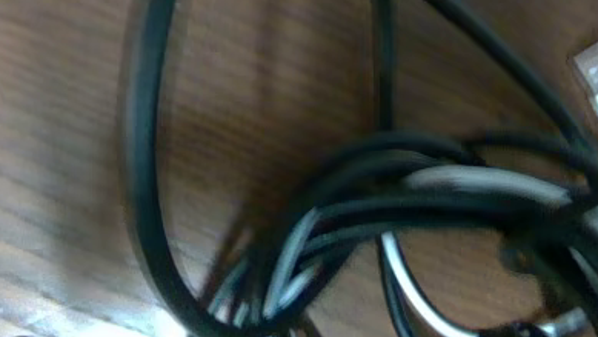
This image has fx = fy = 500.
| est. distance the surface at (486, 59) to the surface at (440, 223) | 0.051 m |
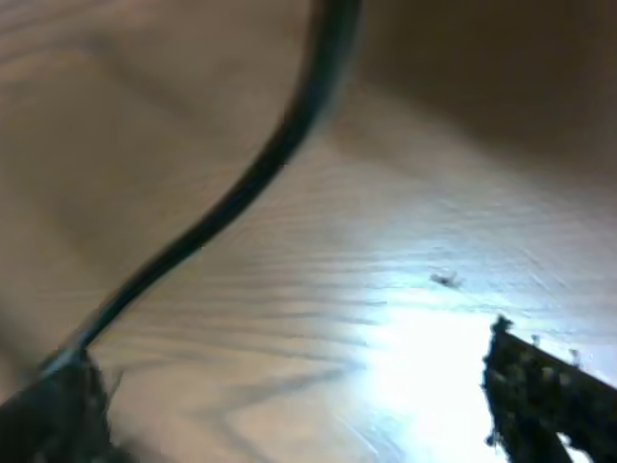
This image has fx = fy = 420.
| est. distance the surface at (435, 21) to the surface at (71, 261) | 0.247 m |
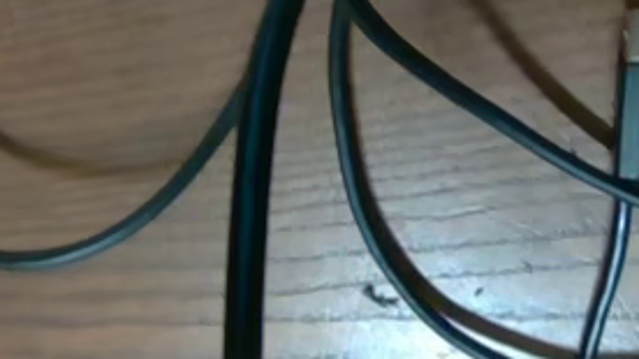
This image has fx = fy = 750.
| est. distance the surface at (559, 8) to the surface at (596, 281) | 0.072 m |
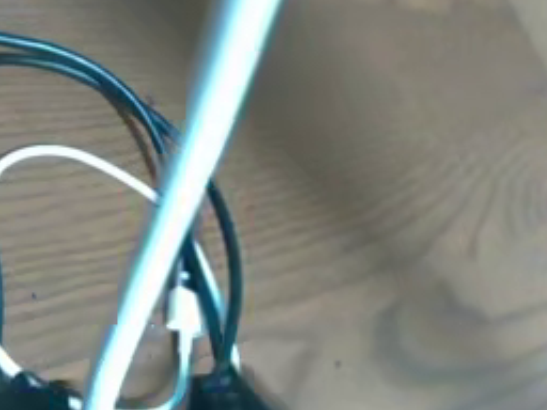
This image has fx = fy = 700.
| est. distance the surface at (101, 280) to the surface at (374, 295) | 0.165 m |
